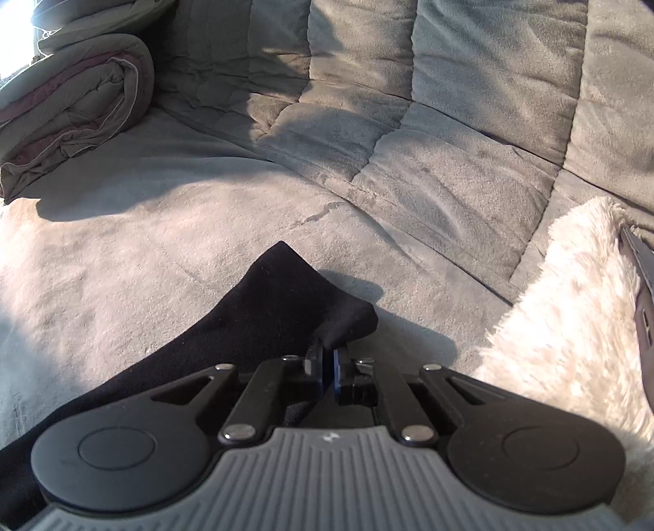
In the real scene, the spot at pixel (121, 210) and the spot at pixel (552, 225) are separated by 380 millimetres, point to point.
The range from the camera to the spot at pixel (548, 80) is 130 millimetres.
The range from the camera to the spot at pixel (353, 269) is 191 millimetres.
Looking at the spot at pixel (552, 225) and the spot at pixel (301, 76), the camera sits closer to the spot at pixel (552, 225).
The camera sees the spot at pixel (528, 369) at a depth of 74 millimetres.
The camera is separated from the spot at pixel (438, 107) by 208 millimetres.
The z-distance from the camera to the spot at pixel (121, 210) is 268 millimetres.
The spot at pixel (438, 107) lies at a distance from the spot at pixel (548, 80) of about 96 millimetres.
